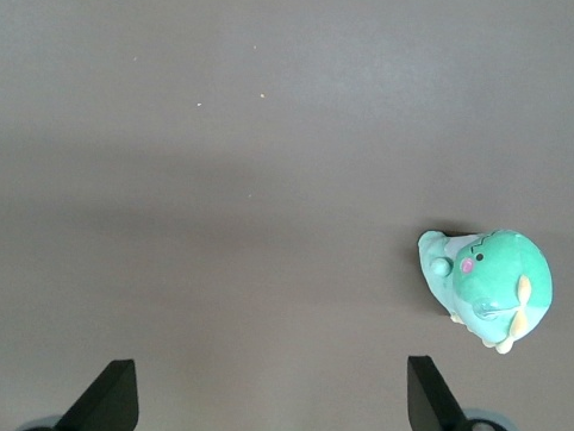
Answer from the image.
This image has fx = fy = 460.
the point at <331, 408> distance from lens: 706 mm.
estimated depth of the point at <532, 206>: 625 mm.
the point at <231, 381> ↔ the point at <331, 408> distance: 157 mm.
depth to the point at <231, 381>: 696 mm.
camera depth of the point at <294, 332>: 676 mm.
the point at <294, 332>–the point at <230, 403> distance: 151 mm.
